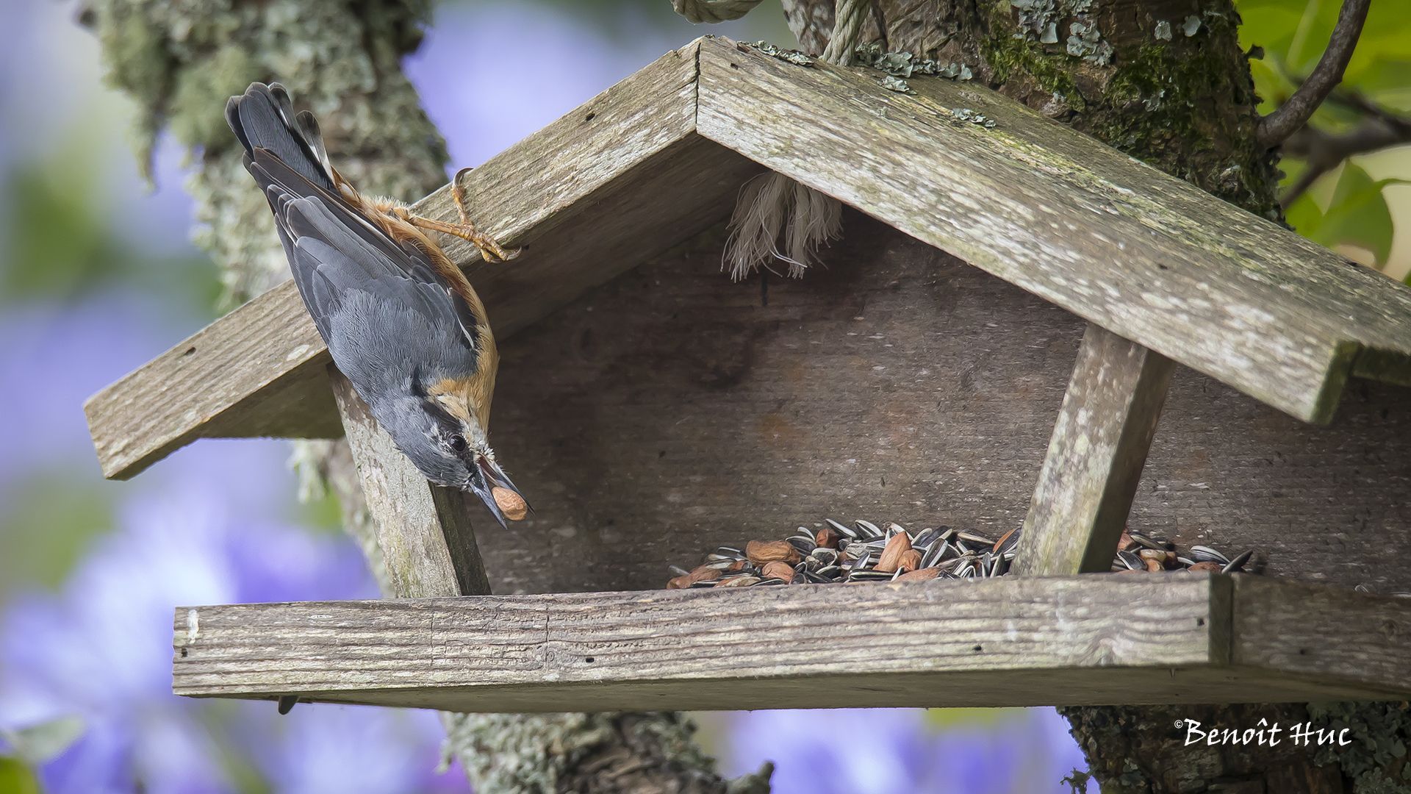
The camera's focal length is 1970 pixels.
Question: How wide does the nuthatch at (383, 300) measure, in cm?
Answer: 5.2

Question: How wide does the feeder support post at (1093, 456) measure, in cm?
Answer: 2.3

Question: I'm curious how long the pile of seeds at (912, 557) is. In cm, please.
Answer: 16.4

Question: Say which is physically larger, the nuthatch at (383, 300) or the feeder support post at (1093, 456).
Answer: nuthatch

Question: What's the depth of the wooden plank at (519, 202) in this frame, in cm?
Answer: 53.5

Question: How far off is the feeder support post at (1093, 456) from whoever took this picture, in cm?
Answer: 47.1

